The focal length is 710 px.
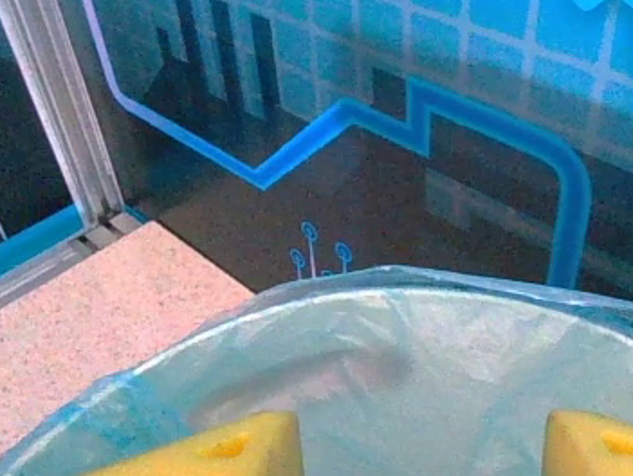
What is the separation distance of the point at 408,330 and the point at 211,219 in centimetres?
43.3

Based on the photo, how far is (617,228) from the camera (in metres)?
0.33

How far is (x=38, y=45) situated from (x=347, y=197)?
38.5 cm

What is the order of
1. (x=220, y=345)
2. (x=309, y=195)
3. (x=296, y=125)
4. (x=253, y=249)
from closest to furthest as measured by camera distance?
(x=220, y=345)
(x=296, y=125)
(x=309, y=195)
(x=253, y=249)

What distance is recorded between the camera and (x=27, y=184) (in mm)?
780

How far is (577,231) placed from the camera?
0.35 metres

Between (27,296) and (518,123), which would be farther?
(27,296)

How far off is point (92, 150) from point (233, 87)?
30.9 cm

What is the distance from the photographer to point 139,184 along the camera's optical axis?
30.07 inches

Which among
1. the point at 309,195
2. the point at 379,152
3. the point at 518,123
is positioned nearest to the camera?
the point at 518,123

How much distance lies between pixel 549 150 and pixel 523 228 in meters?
0.06

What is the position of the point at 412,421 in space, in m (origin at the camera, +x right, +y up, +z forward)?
(0.039, -0.073, 0.286)

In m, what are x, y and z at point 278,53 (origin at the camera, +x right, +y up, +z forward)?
(-0.024, 0.121, 0.461)

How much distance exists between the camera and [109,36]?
0.63m

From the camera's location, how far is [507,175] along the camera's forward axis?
36.7 cm

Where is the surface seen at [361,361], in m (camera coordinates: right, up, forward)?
(0.018, -0.047, 0.274)

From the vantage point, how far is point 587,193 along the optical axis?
33.3 cm

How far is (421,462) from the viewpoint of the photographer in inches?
11.60

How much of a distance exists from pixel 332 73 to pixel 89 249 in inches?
17.55

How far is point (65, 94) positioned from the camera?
73.6 centimetres

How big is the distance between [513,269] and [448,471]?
14.6cm

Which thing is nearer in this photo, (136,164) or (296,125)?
(296,125)

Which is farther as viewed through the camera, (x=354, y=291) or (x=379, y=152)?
(x=379, y=152)
